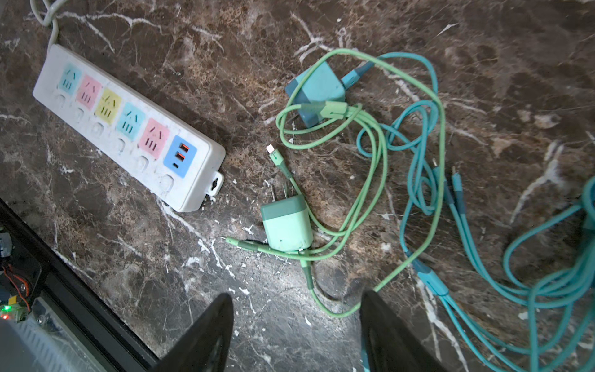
Depth-wise, which is further back, pixel (169,323) or pixel (538,164)?
=> pixel (169,323)
distance camera pixel (446,149)
=> 7.4 in
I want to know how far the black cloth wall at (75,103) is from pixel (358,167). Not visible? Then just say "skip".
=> skip
